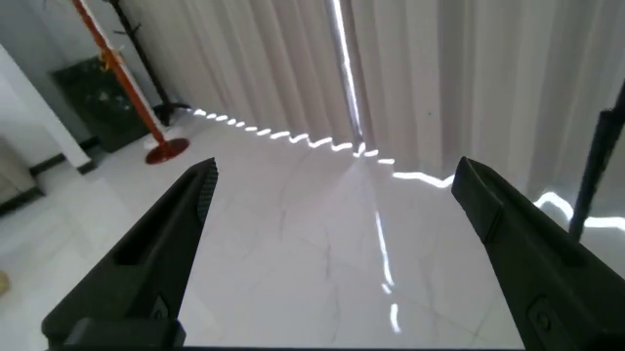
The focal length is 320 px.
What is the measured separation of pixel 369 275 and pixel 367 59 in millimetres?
932

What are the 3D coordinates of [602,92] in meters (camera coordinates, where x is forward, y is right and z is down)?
(0.980, 0.914, -0.258)

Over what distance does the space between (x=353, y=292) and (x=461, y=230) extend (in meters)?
0.520

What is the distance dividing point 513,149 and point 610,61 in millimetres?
445

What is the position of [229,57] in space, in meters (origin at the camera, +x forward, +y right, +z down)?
(2.111, -0.527, -0.785)

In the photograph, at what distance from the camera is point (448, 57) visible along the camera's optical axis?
1.207 metres

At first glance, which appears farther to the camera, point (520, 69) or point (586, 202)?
point (520, 69)

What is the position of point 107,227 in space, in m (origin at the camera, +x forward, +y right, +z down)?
(1.925, -1.219, 0.321)

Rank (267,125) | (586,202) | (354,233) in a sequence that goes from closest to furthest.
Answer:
(586,202) < (354,233) < (267,125)

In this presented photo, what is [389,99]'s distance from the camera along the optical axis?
1479 millimetres

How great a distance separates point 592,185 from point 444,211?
83.8 cm

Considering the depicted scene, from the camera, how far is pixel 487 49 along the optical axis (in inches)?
43.89

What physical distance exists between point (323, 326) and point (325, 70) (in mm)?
1197

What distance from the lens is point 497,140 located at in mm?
1322

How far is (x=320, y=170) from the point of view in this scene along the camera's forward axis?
1.824 m

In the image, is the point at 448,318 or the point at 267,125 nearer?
the point at 448,318

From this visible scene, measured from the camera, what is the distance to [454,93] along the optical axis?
51.14 inches

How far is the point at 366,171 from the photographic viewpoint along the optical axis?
1715 mm

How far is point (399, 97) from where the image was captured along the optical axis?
144.3cm

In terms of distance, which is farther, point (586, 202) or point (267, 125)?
point (267, 125)

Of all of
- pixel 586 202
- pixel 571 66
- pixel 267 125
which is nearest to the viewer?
pixel 586 202

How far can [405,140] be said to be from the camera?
1578 mm

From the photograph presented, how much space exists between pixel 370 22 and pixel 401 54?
183 millimetres
